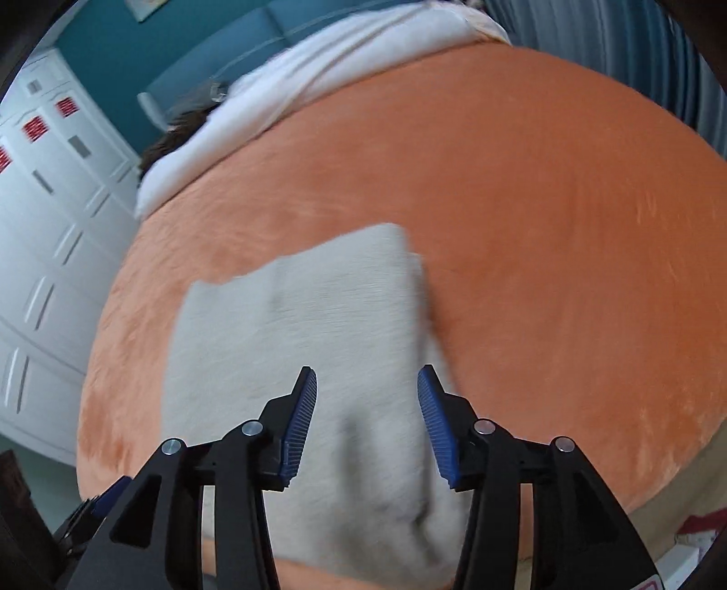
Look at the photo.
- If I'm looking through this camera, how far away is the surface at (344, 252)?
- 21.0 cm or so.
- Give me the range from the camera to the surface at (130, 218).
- Roughly 133.4 cm.
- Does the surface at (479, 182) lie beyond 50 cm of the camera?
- no
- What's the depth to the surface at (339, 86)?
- I'd say 73.8 cm.
